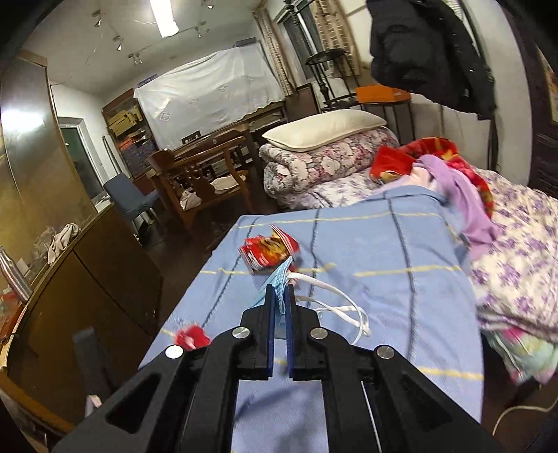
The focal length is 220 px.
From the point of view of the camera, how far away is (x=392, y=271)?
0.28m

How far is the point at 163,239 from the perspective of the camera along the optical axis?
81.55 inches

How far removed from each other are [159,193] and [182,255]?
558 millimetres

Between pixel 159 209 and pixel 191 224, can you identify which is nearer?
pixel 191 224

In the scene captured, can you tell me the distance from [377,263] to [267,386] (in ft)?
0.77

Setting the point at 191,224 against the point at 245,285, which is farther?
the point at 191,224

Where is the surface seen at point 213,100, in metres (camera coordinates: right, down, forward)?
(-0.958, -1.970, 2.511)

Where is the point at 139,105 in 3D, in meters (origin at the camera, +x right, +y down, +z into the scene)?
(-2.020, -1.897, 2.142)

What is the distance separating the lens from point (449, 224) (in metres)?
0.37

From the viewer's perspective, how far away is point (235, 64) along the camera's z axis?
2.37 meters

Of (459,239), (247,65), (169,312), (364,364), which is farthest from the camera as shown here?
(247,65)

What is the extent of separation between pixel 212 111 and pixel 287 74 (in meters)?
1.18

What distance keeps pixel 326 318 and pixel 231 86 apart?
3311 millimetres

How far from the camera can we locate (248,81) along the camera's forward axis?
2.55m

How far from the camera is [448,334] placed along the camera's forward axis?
0.17 meters

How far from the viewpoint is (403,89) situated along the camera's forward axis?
1.864 ft

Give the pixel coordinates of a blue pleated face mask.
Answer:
(279, 282)

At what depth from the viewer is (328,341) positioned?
7.5 cm
